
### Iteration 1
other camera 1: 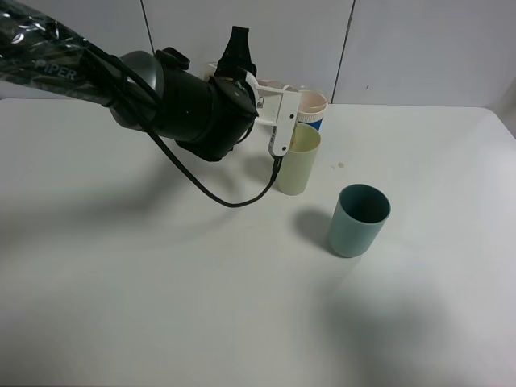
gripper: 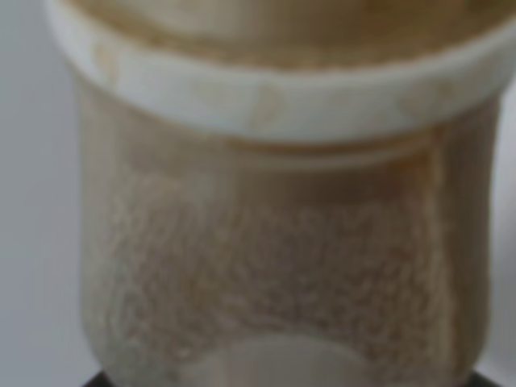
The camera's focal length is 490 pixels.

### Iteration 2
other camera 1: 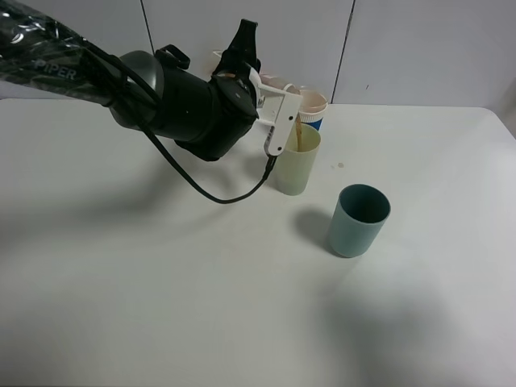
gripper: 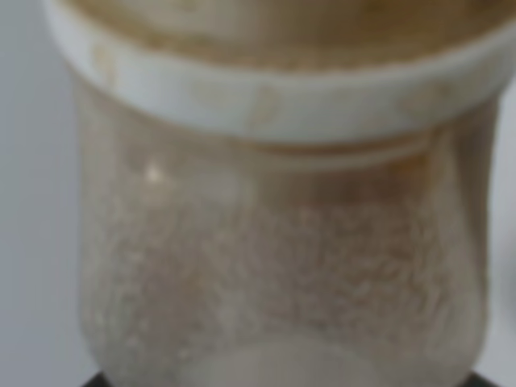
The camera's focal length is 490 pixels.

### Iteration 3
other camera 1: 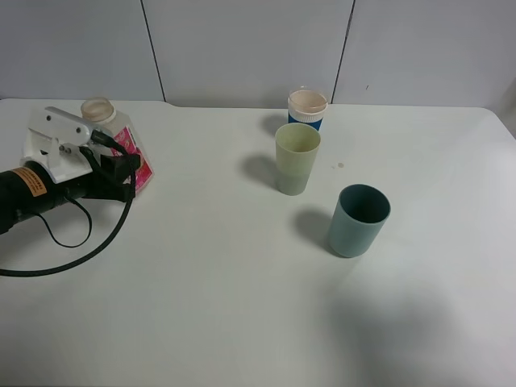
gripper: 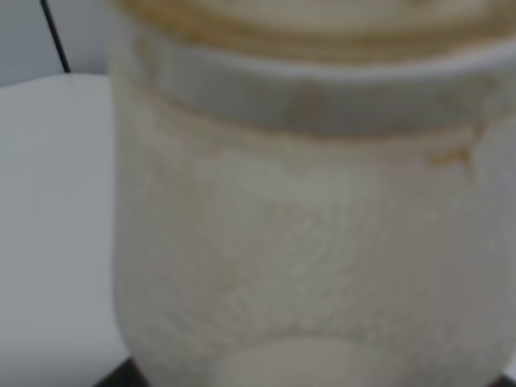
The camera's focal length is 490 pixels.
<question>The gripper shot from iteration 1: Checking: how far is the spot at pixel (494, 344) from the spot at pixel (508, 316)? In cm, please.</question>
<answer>1.6 cm.</answer>
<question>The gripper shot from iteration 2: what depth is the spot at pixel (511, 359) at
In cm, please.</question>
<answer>27.4 cm.</answer>
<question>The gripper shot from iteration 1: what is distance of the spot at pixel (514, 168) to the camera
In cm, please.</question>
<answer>21.5 cm.</answer>
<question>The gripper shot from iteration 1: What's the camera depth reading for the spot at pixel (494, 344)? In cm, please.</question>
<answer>23.3 cm.</answer>
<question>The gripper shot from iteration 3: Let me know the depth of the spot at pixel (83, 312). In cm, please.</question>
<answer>21.1 cm.</answer>
